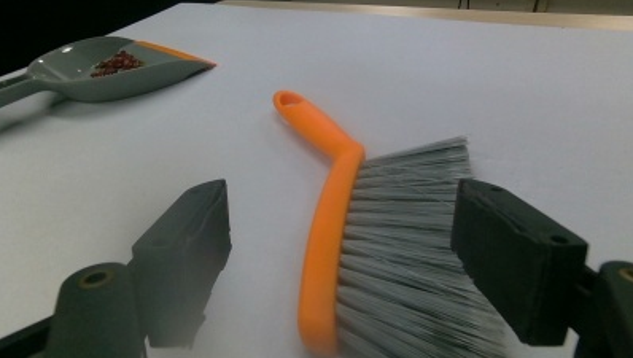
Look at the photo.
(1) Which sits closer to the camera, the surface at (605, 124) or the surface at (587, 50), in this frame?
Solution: It's the surface at (605, 124).
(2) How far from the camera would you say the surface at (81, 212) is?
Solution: Estimated at 8.7 in.
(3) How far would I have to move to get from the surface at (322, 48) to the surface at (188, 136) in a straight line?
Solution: They're about 7.0 in apart.
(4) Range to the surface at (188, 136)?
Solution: About 10.7 in.
